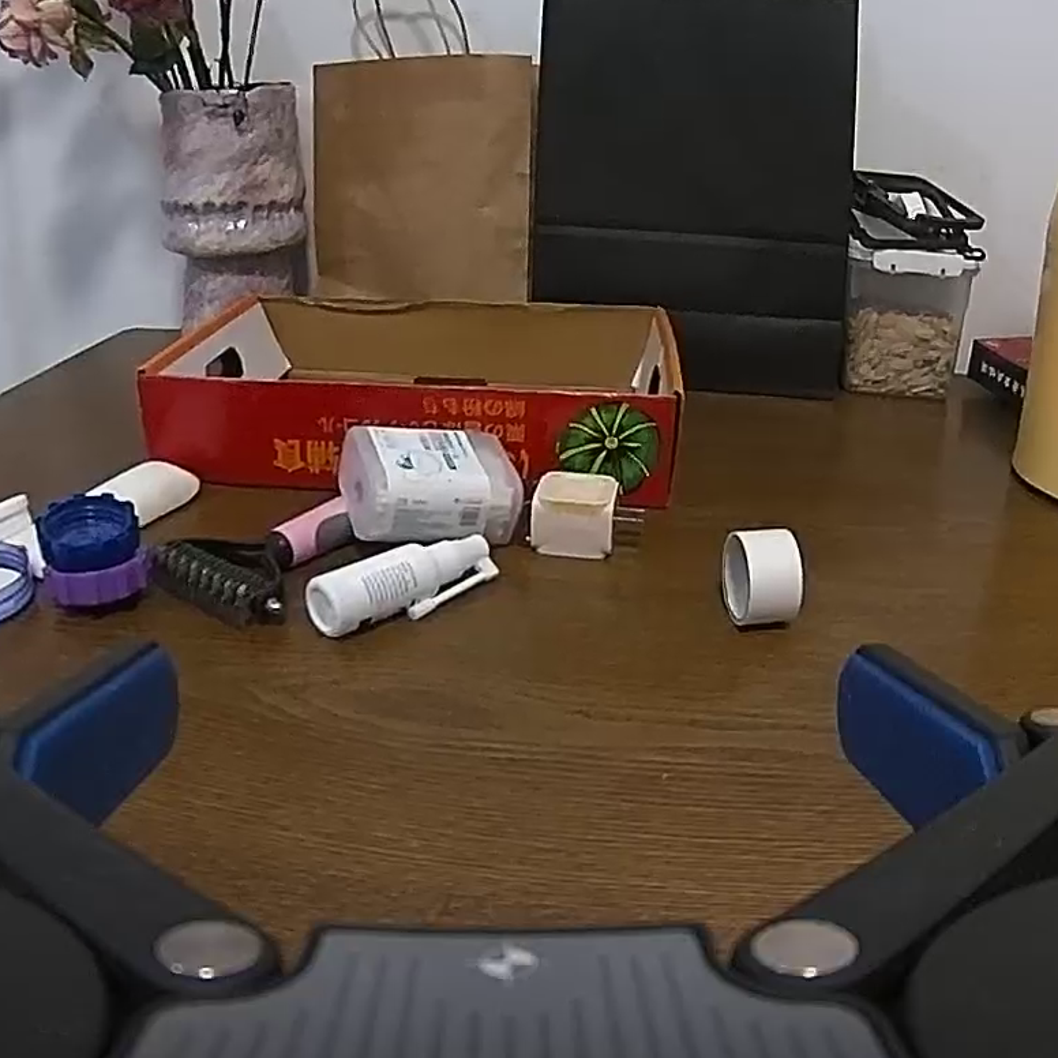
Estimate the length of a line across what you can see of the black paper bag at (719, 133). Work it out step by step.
Real size: about 25.3 cm
Opposite edges: (536, 124), (852, 140)
Apparent size = sqrt((852 - 536)^2 + (140 - 124)^2) = 316 px
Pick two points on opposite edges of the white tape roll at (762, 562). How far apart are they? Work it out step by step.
Real size: about 4.5 cm
Opposite edges: (762, 529), (762, 625)
Apparent size = 625 - 529 = 96 px
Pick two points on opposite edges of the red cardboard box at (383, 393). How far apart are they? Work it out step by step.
Real size: about 32.8 cm
Opposite edges: (137, 381), (679, 408)
Apparent size = sqrt((679 - 137)^2 + (408 - 381)^2) = 543 px
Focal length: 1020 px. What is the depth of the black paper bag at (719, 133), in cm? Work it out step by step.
Distance = focal length * real size / apparent size = 1020 * 25.3 / 316 = 81.7 cm
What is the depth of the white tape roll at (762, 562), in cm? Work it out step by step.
Distance = focal length * real size / apparent size = 1020 * 4.5 / 96 = 47.8 cm
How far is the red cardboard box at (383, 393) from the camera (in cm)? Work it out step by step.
Distance = focal length * real size / apparent size = 1020 * 32.8 / 543 = 61.6 cm
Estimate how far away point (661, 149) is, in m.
0.783
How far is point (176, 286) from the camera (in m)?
1.018
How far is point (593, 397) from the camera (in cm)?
57.9
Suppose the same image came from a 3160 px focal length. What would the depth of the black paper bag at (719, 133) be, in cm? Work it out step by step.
Distance = focal length * real size / apparent size = 3160 * 25.3 / 316 = 253.0 cm
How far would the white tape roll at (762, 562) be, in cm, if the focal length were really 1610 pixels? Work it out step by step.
Distance = focal length * real size / apparent size = 1610 * 4.5 / 96 = 75.5 cm
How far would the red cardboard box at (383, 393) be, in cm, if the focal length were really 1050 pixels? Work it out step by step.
Distance = focal length * real size / apparent size = 1050 * 32.8 / 543 = 63.4 cm
